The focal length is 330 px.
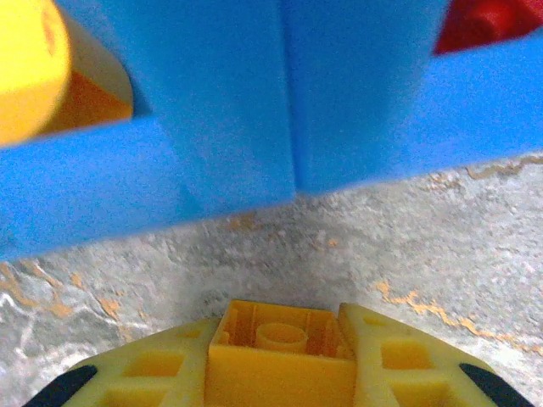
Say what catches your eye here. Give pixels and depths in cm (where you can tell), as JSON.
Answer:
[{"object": "orange-yellow brick", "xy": [280, 365], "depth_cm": 6.5}, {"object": "blue tray", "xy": [230, 102]}]

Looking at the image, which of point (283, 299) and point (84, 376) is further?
point (283, 299)

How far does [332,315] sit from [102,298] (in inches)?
2.70

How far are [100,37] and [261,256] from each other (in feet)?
0.260

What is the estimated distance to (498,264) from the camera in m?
0.100

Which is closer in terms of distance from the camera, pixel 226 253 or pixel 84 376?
pixel 84 376

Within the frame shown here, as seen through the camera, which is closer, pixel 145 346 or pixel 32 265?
pixel 145 346

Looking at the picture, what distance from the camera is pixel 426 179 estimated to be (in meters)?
0.100

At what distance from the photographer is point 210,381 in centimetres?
6.1

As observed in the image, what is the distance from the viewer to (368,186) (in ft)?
0.326

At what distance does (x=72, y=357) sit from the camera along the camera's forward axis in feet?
0.329

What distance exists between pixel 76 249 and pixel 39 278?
0.015 meters

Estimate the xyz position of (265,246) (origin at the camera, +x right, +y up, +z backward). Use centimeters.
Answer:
(-0.2, -1.3, -10.0)

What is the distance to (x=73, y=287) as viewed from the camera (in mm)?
100

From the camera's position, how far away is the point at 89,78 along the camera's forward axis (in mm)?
69

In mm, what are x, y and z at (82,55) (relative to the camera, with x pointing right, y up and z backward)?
(-39, 31, -67)

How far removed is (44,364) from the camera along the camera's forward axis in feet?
0.329
